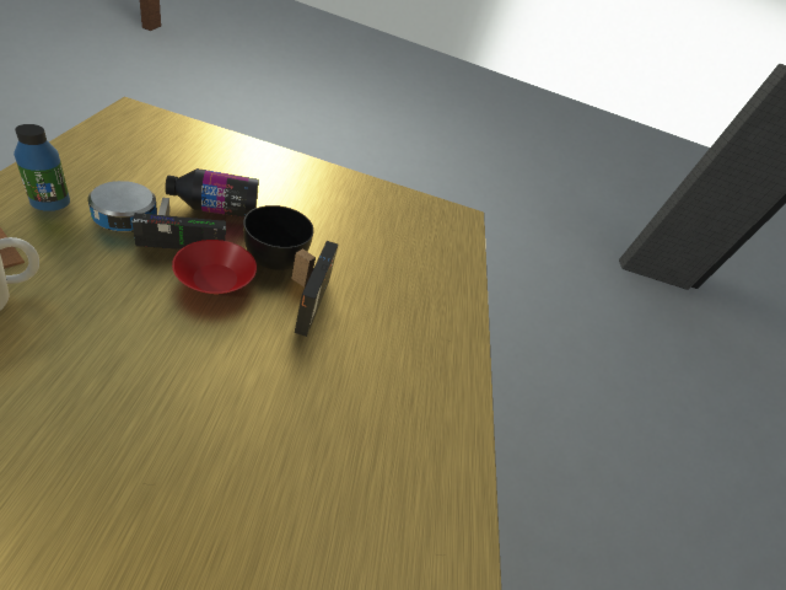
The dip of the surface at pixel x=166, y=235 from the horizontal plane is 90 deg.
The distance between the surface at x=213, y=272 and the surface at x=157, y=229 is 9.3 centimetres.
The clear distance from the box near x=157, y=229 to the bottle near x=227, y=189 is 5.2 centimetres.
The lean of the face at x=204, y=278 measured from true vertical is 90 deg.
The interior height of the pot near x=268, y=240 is 4.9 centimetres.
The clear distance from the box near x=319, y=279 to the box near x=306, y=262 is 0.7 centimetres.
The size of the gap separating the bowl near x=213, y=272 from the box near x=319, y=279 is 7.7 centimetres.
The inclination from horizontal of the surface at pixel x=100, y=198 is 1 deg.
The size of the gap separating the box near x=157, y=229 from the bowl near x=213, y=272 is 0.6 centimetres.
